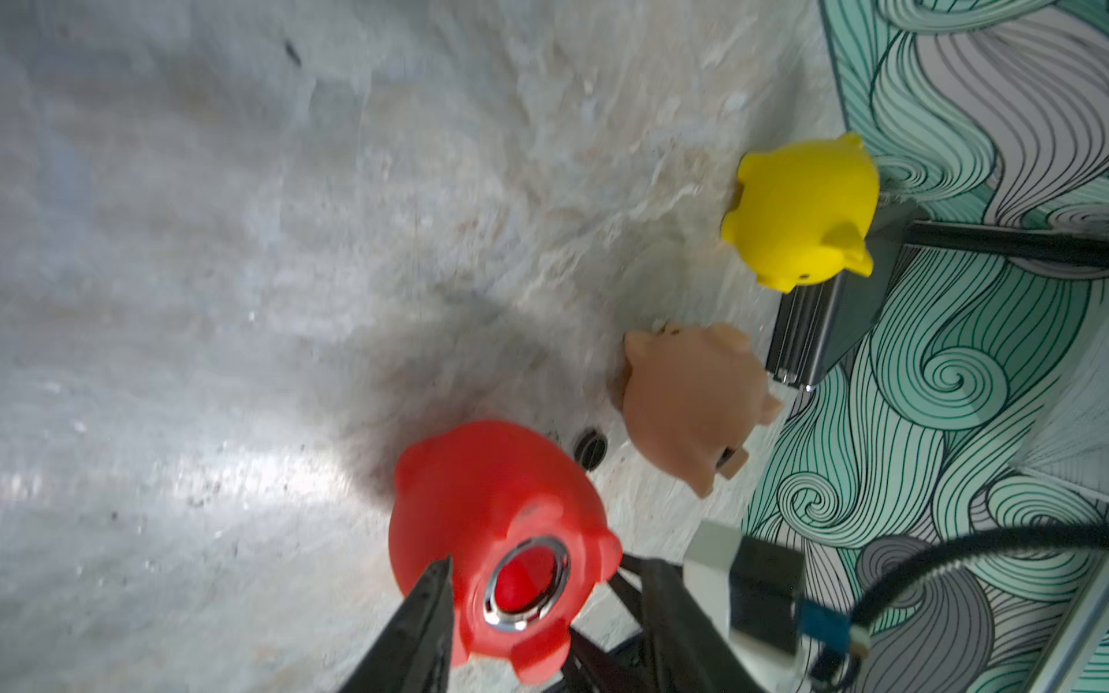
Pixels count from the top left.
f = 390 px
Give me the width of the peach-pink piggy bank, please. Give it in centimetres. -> 11.3 cm, roughly.
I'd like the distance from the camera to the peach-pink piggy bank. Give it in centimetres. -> Looks like 27.6 cm.
